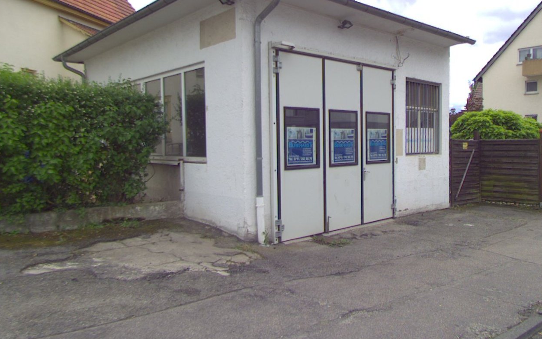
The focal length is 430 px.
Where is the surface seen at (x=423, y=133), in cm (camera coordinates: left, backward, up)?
(-385, -1054, 88)

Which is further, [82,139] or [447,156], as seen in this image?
[447,156]

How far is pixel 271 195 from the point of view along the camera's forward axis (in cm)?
739

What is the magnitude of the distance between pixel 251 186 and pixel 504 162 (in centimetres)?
882

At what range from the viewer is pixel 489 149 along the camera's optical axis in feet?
40.9

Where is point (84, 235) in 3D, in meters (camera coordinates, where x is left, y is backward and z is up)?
(2.90, -7.05, -1.00)

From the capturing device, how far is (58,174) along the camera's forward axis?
24.5 ft

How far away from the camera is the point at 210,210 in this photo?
26.0 ft

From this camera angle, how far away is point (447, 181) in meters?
11.1

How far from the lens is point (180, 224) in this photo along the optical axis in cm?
793

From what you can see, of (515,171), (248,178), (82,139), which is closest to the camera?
(248,178)

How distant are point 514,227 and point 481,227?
855mm

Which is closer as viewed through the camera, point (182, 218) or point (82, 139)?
point (82, 139)

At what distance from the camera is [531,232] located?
318 inches

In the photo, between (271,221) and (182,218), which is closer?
(271,221)

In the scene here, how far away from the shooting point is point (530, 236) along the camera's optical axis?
7643 millimetres

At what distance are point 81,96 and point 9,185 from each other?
1782 mm

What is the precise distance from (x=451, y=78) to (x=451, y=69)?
24cm

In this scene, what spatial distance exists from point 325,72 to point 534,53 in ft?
107

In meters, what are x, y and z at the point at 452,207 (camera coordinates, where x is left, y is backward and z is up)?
(-4.82, -11.05, -0.96)

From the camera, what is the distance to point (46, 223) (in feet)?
24.7

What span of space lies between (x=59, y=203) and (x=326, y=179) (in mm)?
4700

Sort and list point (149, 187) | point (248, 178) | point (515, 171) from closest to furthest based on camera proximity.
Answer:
point (248, 178)
point (149, 187)
point (515, 171)
